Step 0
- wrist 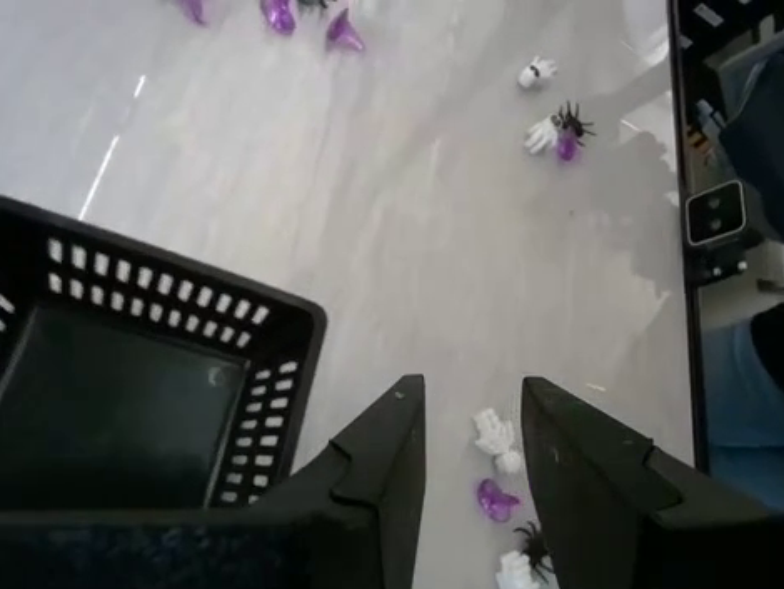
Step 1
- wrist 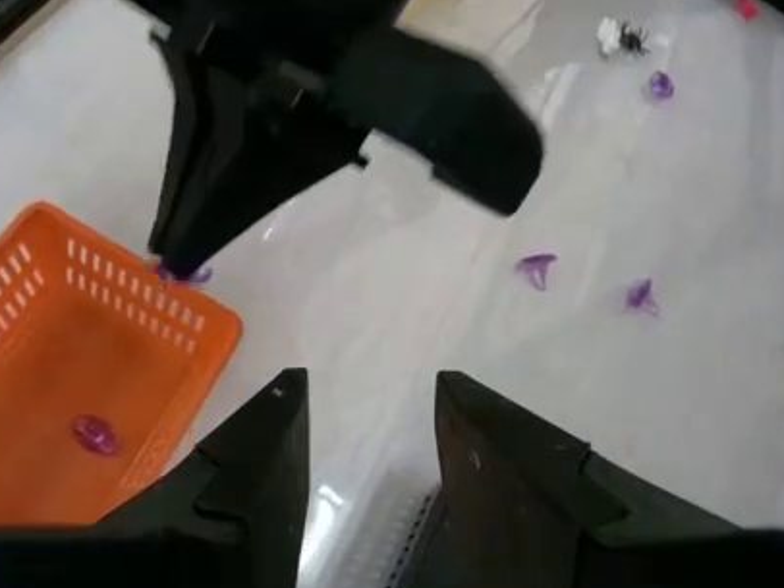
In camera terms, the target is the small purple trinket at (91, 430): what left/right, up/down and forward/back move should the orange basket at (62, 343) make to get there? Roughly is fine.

right 19 mm / down 41 mm / back 13 mm

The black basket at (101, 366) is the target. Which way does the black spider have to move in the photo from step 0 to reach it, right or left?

left

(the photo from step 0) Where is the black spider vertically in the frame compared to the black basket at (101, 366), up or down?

down

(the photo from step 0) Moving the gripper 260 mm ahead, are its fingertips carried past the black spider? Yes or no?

yes

